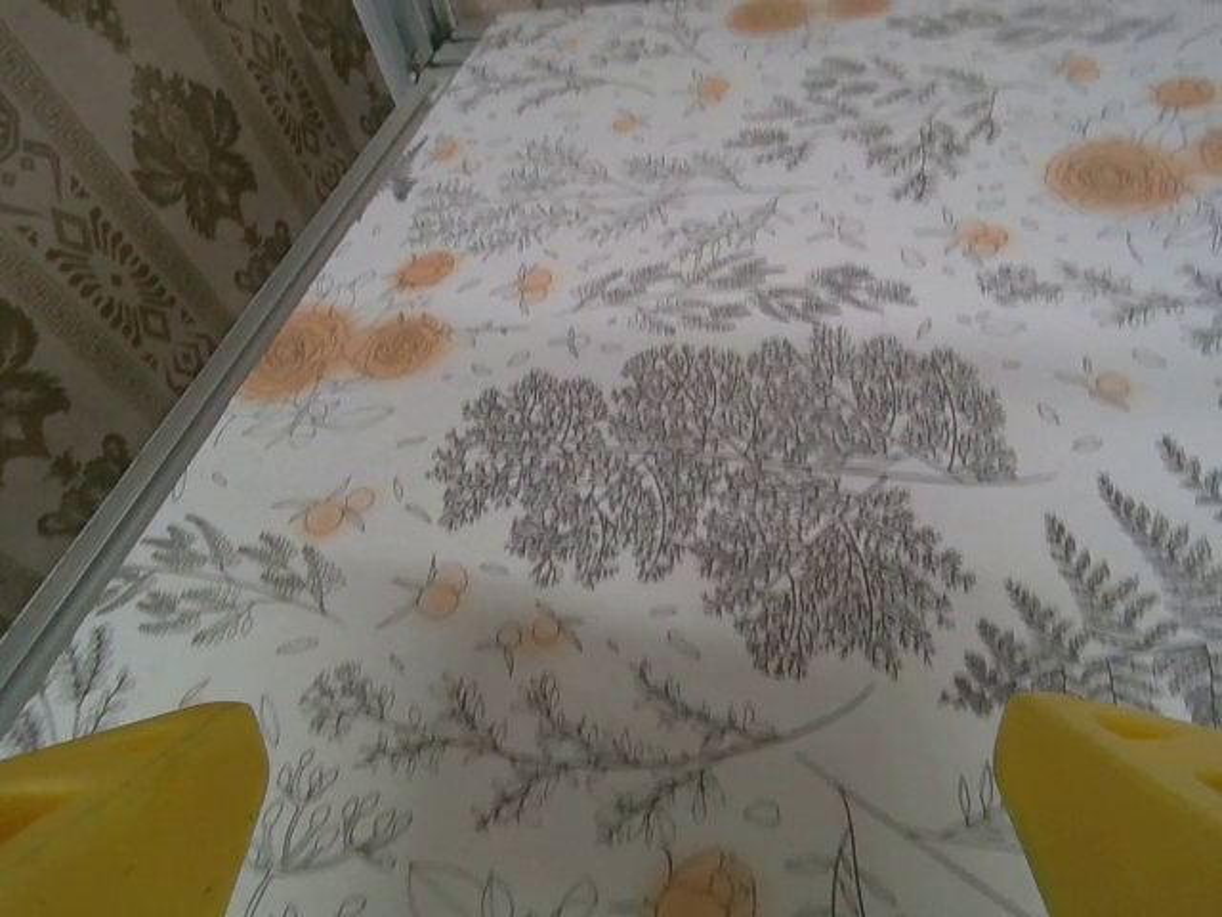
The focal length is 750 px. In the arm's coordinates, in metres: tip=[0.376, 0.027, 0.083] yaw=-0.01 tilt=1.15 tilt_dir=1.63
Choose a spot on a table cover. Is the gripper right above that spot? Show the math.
Table cover: at (736, 419)
Going straight down, the gripper lands at: (683, 851)
Gap right in the picture ≈ 0.021 m
Gap up in the picture ≈ 0.107 m
Picture right, in the arm's axes = (cos(yaw), sin(yaw)) = (cos(-0.01), sin(-0.01)) = (1.000, -0.010)
Picture up, in the arm's axes = (-sin(yaw), cos(yaw)) = (0.010, 1.000)
Move = gap right × picture right + gap up × picture up = 0.021 × (1.000, -0.010) + 0.107 × (0.010, 1.000) = (0.022, 0.107) m
Goal = tip + move = (0.376, 0.027) + (0.022, 0.107) = (0.398, 0.134) m
Distance to move = √(0.022² + 0.107²) = 0.109 m
Lined up (within 0.02 m)? 0.109 ≥ 0.02, so no
